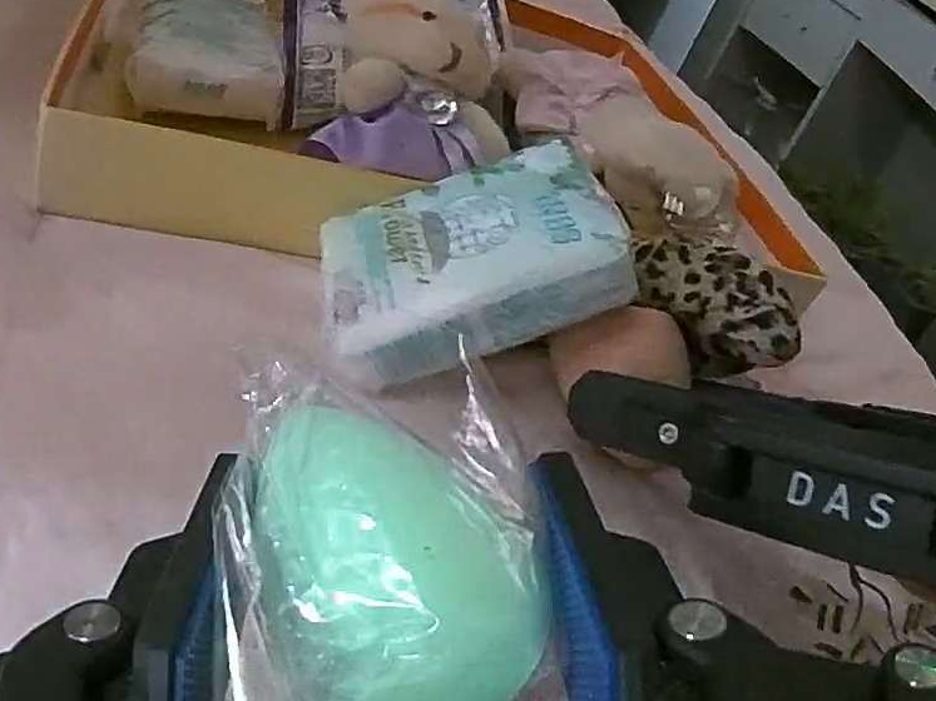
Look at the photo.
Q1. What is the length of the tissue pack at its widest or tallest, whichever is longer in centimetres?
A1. 7.6

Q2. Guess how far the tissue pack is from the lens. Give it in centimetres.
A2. 18.3

